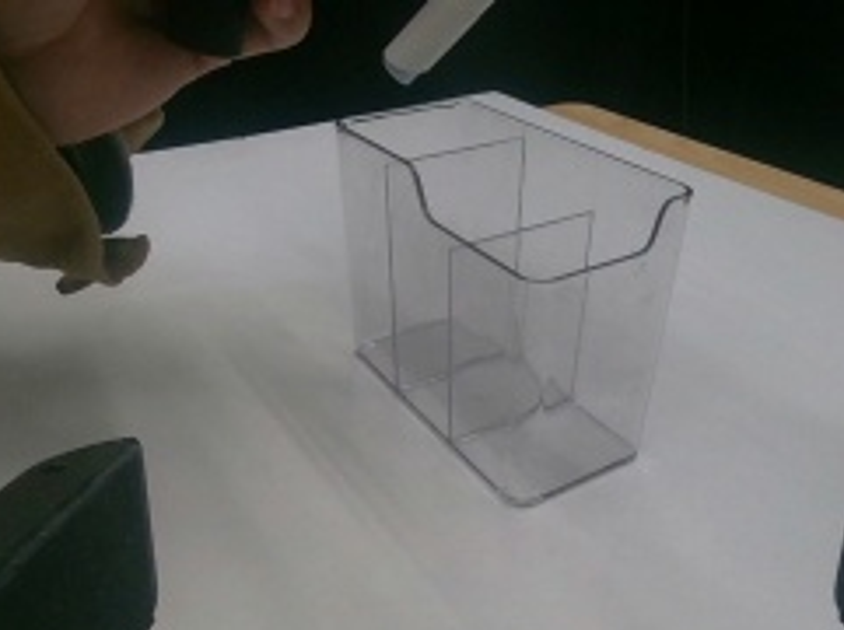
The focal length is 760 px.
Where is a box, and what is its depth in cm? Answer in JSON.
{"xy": [488, 358], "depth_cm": 24.0}
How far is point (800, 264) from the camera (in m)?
0.417
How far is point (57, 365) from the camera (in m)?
0.338
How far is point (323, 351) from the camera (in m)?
0.349
